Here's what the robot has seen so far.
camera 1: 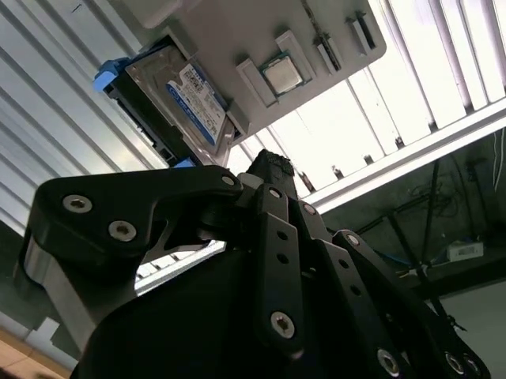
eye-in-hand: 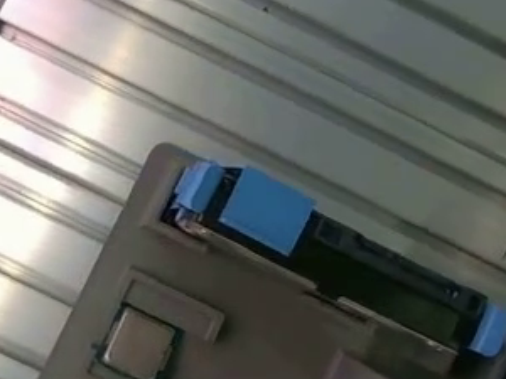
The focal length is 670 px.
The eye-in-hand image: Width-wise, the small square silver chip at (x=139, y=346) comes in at 33 mm.
